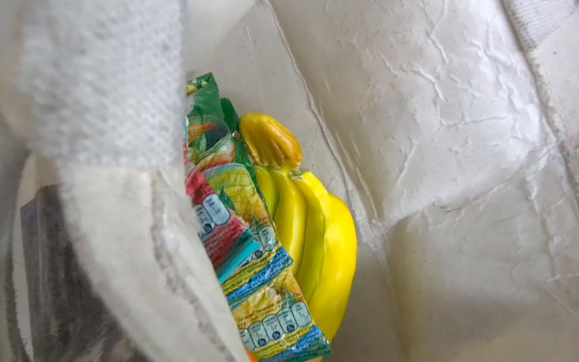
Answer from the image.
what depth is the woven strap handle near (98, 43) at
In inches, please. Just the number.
2.6
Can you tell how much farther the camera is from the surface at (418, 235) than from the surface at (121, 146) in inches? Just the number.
7.9
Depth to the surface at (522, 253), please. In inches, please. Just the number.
8.7
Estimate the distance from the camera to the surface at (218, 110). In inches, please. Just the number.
10.1
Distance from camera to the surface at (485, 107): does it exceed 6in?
yep
